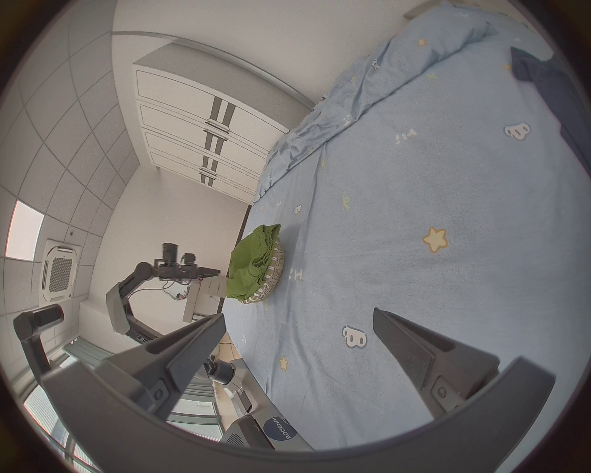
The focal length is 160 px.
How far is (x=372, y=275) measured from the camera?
0.253 metres

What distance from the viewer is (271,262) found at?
458 mm

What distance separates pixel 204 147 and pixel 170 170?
3.176 feet

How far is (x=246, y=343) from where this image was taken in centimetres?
55.9

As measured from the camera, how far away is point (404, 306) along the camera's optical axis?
189 millimetres

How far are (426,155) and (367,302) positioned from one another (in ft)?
0.936

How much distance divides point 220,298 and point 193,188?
2.517 m

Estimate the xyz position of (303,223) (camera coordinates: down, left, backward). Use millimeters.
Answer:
(-44, -28, -506)

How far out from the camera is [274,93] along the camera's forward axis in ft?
3.686

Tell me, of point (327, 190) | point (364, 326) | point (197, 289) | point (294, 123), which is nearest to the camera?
point (364, 326)

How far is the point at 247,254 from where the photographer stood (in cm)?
60.5

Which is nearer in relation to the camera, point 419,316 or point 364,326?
point 419,316

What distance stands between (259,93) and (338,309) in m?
1.577

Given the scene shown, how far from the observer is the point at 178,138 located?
4.298 ft

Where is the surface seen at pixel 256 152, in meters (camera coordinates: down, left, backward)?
(-0.834, 0.378, -1.434)

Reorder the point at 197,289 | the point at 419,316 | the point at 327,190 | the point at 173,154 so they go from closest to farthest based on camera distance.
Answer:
1. the point at 419,316
2. the point at 327,190
3. the point at 173,154
4. the point at 197,289

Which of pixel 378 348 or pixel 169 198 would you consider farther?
pixel 169 198

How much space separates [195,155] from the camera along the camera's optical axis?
5.155ft

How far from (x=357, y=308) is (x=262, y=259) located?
0.282 metres

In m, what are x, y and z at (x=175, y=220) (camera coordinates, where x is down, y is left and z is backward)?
(-0.352, 2.527, -2.905)

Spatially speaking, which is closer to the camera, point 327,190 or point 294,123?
point 327,190

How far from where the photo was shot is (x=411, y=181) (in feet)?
0.778

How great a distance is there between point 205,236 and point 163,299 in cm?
158.7
